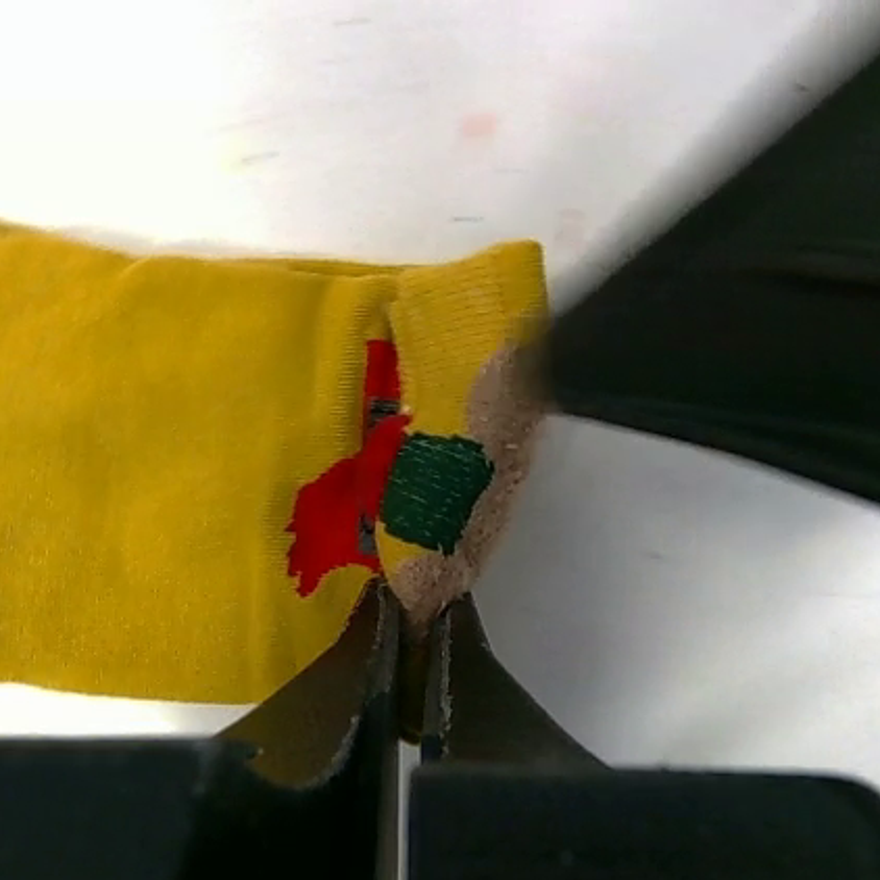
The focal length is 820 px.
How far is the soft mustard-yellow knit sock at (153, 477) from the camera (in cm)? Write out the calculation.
Physical size ≈ 8.0 cm
Opposite edges: (138, 694), (169, 257)
Apparent size = √((169 - 138)² + (694 - 257)²) = 438 px
Depth = focal length × physical size / apparent size = 820 × 8.0 / 438 = 15.0 cm
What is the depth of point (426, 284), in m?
0.139
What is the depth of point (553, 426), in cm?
16.8
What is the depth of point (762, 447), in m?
0.096
